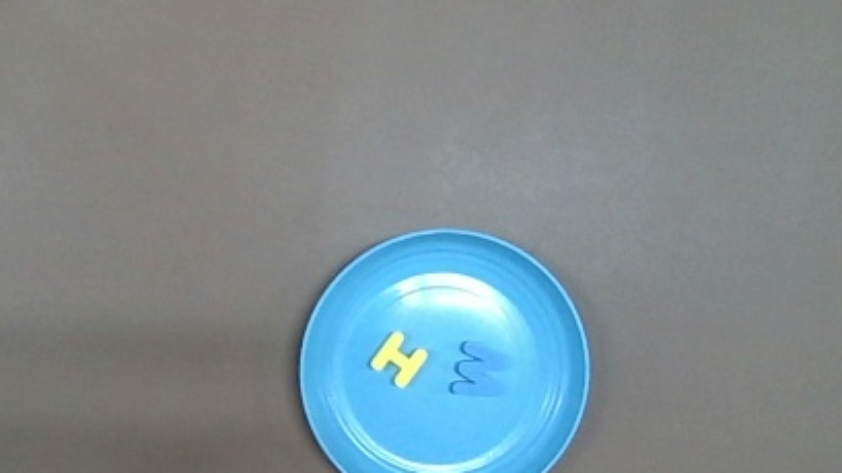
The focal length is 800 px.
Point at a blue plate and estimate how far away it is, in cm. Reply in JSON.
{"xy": [445, 356], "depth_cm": 56.3}
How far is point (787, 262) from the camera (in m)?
0.55
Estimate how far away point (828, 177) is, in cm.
54.7
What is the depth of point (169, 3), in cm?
56.3
